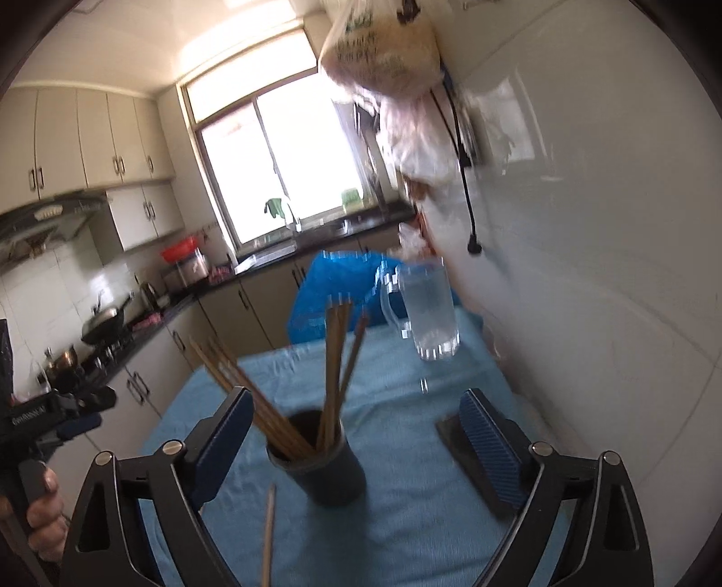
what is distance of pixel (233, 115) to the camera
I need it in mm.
1645 mm
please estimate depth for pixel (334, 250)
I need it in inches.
58.1 in
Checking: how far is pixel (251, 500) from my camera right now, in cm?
29.2 cm
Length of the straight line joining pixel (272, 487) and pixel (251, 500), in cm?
3.8 cm
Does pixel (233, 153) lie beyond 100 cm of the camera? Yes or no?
yes
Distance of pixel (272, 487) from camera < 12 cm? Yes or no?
no
